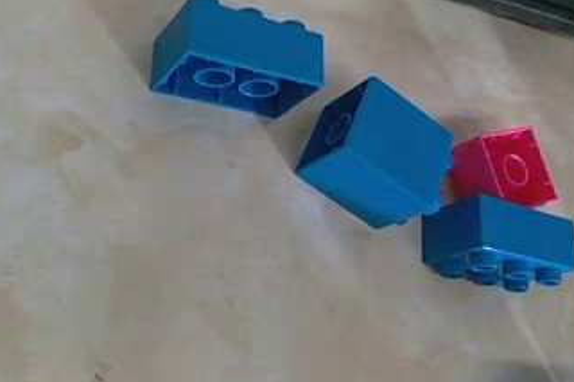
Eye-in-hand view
[request] If the arm must stay on the far side of the pink brick at (504, 167) from the blue bricks, which side of the pink brick at (504, 167) should it be on, right or left?
[reply] Right
[request] To bring the pink brick at (504, 167) into the middle of the view after focusing on the blue bricks, should I tell the operator to pan left or right?
[reply] Right
